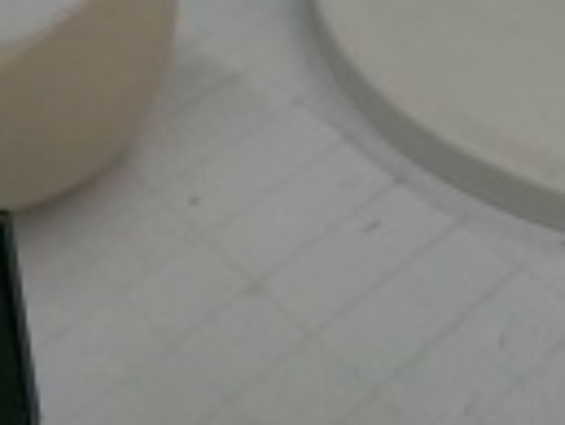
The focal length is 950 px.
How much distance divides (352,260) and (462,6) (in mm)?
89

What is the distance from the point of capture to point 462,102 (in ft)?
0.79

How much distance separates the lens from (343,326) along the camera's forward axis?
21.0cm

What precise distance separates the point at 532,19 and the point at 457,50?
26 mm

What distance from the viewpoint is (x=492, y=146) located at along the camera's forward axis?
22.9 centimetres

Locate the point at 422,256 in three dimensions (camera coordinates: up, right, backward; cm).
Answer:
(-1.0, 3.3, -22.2)

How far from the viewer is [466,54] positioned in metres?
0.25

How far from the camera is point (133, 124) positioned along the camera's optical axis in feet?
0.76

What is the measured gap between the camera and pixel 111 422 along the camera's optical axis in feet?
0.65

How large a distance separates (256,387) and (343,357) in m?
0.02

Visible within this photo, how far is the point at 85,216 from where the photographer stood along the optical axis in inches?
9.27

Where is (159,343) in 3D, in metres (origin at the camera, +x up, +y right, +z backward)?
(-0.028, -0.026, -0.210)

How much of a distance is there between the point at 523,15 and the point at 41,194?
0.14 metres

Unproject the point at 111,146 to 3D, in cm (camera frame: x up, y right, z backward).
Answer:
(1.5, -3.9, -22.7)

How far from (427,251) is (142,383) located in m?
0.07

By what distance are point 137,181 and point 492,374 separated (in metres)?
0.10

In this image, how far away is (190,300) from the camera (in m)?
0.22

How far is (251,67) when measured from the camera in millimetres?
269
